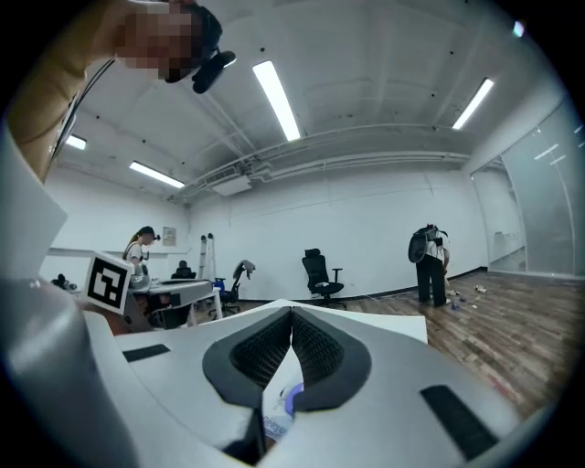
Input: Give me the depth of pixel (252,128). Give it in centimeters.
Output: 218.7 cm.
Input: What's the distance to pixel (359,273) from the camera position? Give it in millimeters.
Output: Its depth is about 2600 mm.
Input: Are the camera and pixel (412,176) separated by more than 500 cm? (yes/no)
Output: No.
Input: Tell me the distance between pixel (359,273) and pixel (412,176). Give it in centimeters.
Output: Approximately 261.4 cm.
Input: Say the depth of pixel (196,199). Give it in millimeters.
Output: Roughly 3764 mm from the viewpoint.
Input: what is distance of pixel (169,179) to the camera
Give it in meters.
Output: Looks like 2.049 m.
